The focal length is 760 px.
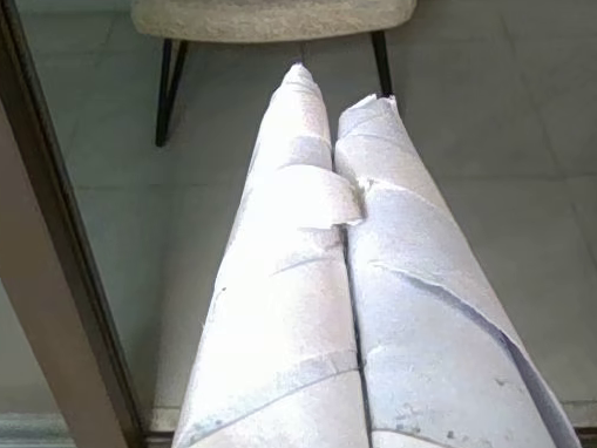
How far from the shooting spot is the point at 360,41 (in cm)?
214.6

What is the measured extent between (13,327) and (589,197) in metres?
1.25

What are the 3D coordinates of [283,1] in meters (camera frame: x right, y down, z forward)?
(-0.032, -0.474, 1.606)

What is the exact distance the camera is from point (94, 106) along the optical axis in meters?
2.01

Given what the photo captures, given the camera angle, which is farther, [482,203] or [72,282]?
[482,203]

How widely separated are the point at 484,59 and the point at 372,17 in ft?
1.81

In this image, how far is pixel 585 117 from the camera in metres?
1.86

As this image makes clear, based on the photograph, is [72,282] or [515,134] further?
[515,134]

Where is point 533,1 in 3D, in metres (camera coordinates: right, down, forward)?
(0.677, -0.640, 2.183)

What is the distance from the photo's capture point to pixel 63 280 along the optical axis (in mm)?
884

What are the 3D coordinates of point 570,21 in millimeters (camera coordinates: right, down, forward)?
(757, -562, 2110)

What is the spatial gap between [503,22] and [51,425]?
63.39 inches

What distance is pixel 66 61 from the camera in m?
2.14

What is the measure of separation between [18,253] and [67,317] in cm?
12.4

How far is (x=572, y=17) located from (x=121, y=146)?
51.00 inches

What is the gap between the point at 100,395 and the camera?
1.07m

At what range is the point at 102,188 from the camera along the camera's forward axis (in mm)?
1801

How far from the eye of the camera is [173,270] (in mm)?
1629

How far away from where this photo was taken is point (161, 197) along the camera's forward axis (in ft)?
5.80

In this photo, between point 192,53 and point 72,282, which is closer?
point 72,282

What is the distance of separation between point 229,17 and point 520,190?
2.470 ft
